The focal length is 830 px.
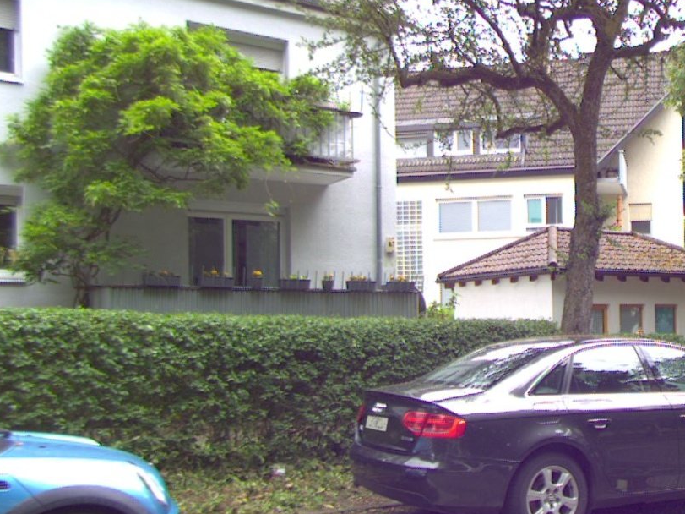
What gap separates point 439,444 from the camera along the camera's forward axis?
543 cm

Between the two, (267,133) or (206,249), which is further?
(206,249)

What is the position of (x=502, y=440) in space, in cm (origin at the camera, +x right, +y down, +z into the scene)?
(106, 118, 546)

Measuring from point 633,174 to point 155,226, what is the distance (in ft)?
69.1

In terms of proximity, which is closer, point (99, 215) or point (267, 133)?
point (267, 133)

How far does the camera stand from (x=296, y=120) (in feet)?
48.4

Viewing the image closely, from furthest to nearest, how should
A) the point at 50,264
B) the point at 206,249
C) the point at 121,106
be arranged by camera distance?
the point at 206,249, the point at 50,264, the point at 121,106

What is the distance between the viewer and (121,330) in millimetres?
7286

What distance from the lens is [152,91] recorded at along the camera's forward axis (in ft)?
39.1

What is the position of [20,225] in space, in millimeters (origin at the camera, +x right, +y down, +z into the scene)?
(-4016, -357, 12025)

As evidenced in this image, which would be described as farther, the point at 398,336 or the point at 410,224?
the point at 410,224

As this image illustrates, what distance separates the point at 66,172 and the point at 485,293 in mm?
10026

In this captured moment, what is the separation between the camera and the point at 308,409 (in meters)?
7.87

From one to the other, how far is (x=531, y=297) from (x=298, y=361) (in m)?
11.7

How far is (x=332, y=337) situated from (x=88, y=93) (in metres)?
6.21

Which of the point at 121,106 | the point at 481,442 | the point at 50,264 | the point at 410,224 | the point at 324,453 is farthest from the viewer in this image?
the point at 410,224

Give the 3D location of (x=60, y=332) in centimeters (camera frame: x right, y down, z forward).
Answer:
(-211, 58, 707)

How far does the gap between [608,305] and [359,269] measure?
21.1 ft

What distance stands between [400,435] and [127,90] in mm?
8620

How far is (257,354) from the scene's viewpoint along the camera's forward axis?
300 inches

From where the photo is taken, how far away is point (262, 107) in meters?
14.2

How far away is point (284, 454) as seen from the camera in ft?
25.6

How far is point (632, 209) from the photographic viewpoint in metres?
30.4
